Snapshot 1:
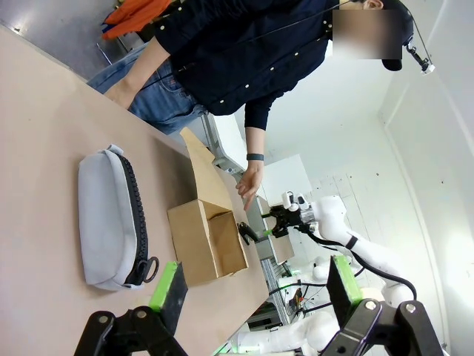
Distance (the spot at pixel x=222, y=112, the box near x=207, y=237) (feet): 1.5
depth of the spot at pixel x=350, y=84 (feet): 8.4
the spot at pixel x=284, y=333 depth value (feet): 3.0
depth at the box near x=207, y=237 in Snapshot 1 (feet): 1.9
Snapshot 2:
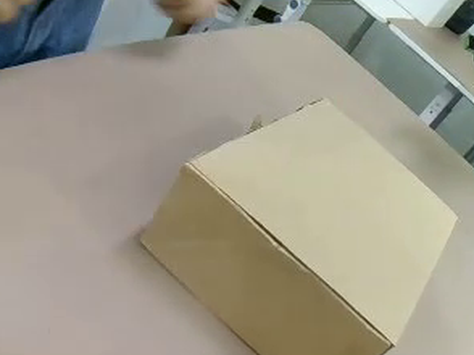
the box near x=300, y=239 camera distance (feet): 1.2
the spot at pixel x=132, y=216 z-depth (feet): 1.5
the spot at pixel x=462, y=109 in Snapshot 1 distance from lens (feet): 5.2
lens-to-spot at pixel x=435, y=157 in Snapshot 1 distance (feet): 7.4
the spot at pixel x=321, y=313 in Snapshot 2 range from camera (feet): 1.2
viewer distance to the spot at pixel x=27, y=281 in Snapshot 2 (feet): 1.2
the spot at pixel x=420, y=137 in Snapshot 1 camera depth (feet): 7.9
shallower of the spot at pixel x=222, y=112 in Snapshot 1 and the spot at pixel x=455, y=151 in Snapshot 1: spot at pixel x=222, y=112 in Snapshot 1
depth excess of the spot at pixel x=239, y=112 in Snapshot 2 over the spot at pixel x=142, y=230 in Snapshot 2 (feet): 0.7
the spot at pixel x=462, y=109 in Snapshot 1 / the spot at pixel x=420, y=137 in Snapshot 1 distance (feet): 2.8
